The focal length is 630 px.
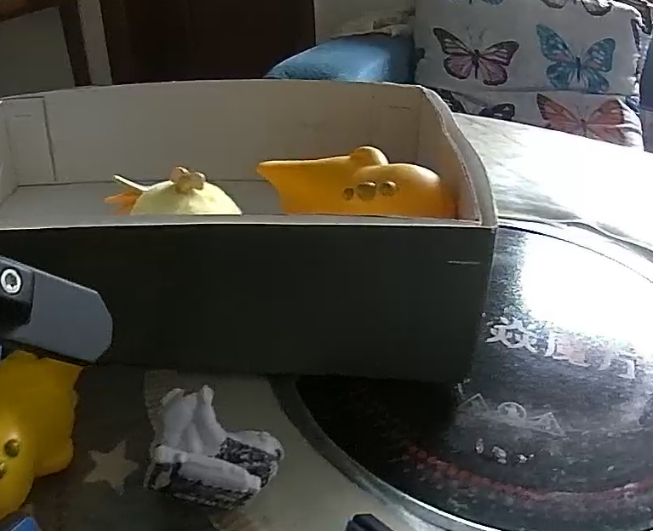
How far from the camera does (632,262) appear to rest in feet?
1.161

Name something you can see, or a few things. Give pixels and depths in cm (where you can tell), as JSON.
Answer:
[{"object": "dark round glass inset", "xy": [608, 395]}, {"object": "dark cardboard box", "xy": [276, 310], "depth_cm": 22.8}, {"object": "yellow rubber toy", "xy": [8, 442], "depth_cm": 16.5}, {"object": "pale yellow plush", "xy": [186, 199]}, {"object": "orange rubber toy", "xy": [369, 182], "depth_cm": 25.9}]

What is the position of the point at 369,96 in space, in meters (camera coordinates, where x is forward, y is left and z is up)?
(0.373, -0.028, 0.102)

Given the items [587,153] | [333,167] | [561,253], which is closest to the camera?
[333,167]

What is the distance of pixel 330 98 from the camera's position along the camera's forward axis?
0.375 metres

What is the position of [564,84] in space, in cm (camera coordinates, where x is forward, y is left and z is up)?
(145.9, -60.5, 45.9)

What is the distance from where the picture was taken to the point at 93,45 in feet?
7.650

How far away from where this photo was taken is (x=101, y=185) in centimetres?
39.6

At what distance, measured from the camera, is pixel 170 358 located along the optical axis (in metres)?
0.243

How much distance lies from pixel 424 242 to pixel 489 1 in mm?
1499

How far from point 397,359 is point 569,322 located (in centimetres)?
11.0

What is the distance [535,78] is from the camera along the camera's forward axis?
1.479 meters

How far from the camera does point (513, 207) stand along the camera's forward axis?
1.325 feet

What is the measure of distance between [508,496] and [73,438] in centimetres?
15.8

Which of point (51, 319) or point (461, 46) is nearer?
point (51, 319)

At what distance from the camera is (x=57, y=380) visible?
19.7 centimetres

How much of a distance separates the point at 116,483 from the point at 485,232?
152 mm

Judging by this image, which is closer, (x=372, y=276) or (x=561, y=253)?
(x=372, y=276)
